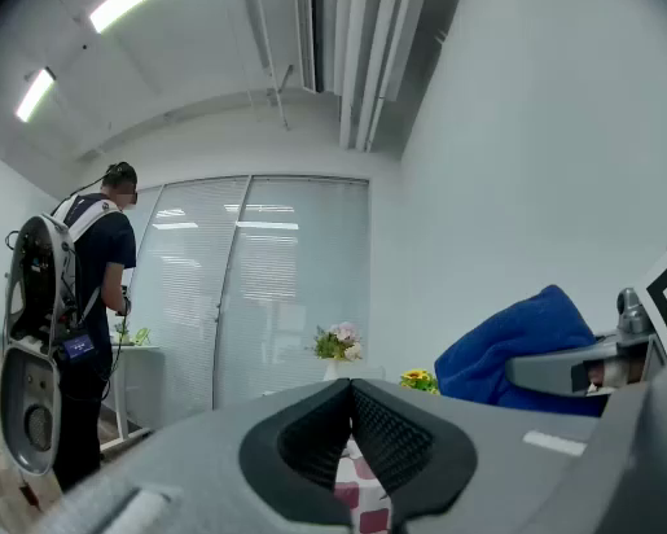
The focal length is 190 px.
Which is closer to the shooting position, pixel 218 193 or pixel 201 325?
pixel 201 325

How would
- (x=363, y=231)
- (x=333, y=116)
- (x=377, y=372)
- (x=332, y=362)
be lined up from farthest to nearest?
1. (x=333, y=116)
2. (x=363, y=231)
3. (x=377, y=372)
4. (x=332, y=362)

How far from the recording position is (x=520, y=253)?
45.8cm

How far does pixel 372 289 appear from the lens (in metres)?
1.359

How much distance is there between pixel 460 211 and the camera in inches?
31.92

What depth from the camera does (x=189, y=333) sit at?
1.293 metres

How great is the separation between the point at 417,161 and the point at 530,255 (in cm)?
123.2

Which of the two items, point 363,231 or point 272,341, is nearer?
point 272,341

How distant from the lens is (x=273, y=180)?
172.0 cm

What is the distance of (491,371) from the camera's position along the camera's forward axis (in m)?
0.125

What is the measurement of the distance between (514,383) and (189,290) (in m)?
1.844

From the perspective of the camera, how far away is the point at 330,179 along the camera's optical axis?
170.4cm

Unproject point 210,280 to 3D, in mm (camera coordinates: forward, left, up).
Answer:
(1422, 971, -92)

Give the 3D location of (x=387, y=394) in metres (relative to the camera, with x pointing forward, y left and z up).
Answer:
(0.079, -0.025, -0.060)

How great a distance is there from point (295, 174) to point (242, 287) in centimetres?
107.3

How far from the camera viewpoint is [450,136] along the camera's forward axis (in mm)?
900

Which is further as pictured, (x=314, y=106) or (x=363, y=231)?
(x=314, y=106)

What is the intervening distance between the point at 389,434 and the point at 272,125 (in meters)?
2.605

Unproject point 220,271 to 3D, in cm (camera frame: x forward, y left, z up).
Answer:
(144.3, 88.6, -2.4)

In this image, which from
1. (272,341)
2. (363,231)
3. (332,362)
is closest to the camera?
(332,362)

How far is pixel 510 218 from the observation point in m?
0.504

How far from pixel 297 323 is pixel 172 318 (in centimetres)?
105.7

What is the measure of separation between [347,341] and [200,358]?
1247 millimetres
